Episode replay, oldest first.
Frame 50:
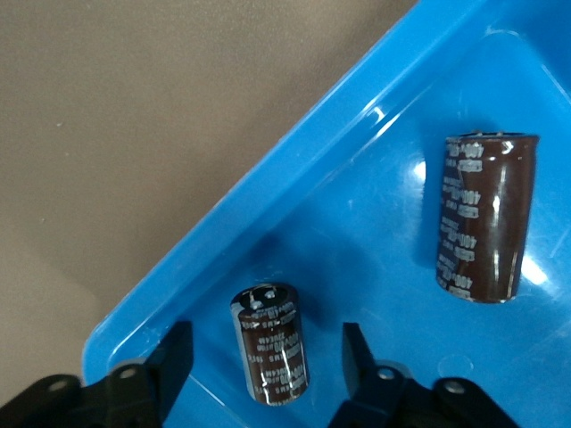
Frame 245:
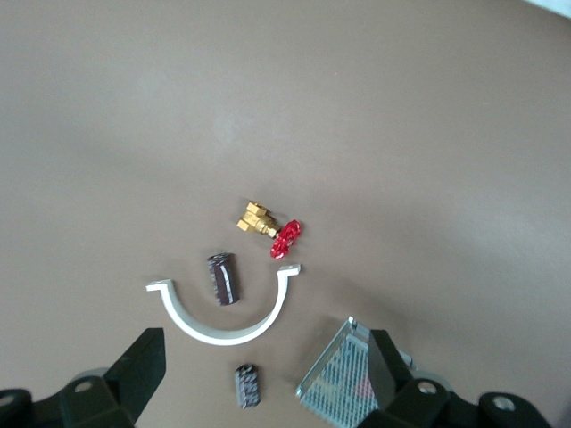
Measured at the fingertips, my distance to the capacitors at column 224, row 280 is 275 millimeters.
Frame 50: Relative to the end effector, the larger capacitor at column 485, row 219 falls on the right.
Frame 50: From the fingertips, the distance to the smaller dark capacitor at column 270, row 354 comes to 19 millimeters.
